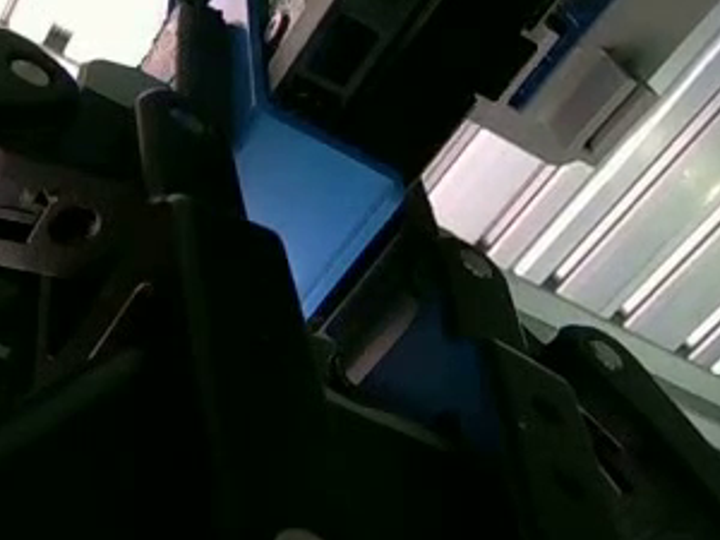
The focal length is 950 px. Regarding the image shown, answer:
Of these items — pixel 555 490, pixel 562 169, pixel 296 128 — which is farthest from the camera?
pixel 562 169

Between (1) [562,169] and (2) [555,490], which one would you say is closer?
(2) [555,490]

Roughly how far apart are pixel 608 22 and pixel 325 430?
12.12 inches

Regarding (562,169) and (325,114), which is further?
(562,169)

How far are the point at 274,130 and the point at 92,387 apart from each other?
5.8cm

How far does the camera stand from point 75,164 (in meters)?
0.10

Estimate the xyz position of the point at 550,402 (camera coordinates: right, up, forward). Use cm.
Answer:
(1.9, -1.3, 10.3)

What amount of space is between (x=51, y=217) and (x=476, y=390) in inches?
1.99

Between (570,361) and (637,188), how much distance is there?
0.30 meters

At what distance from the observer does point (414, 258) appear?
133 mm

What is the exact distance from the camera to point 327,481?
2.99 inches

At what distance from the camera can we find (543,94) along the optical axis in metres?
0.37

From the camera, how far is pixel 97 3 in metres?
0.33

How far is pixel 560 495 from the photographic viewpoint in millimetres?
90

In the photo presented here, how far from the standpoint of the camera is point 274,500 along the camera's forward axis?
0.234ft

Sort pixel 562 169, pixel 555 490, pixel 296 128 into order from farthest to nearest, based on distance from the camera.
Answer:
1. pixel 562 169
2. pixel 296 128
3. pixel 555 490

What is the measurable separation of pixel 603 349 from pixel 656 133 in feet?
0.95

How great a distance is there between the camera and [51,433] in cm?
7.3

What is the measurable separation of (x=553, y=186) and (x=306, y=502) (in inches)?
13.69

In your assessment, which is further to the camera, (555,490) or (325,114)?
(325,114)

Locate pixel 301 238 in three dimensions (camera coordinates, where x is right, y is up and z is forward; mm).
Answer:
(-9, 5, 139)

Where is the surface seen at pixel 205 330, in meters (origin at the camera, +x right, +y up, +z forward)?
(-0.013, -0.005, 0.081)

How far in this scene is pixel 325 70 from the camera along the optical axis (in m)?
0.13
